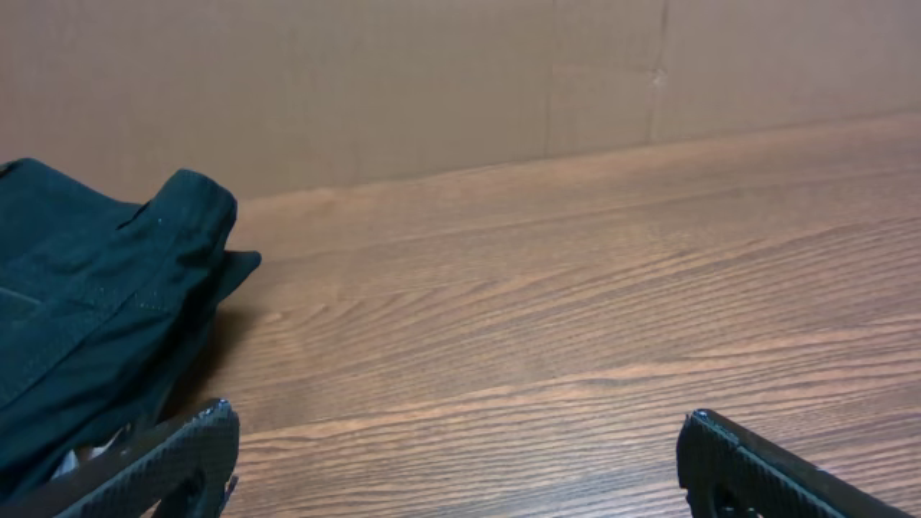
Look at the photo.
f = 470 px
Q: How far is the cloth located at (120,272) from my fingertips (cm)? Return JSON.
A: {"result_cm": 25.2}
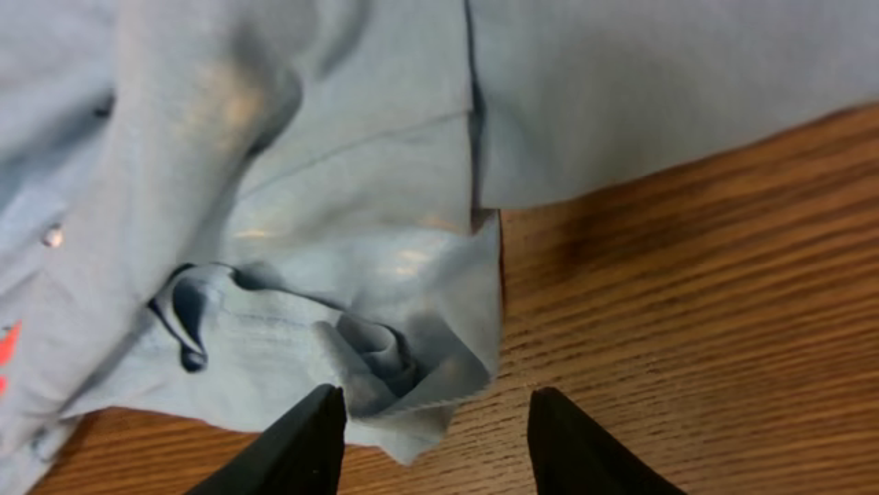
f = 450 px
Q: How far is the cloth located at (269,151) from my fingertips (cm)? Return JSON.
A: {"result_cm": 7.4}
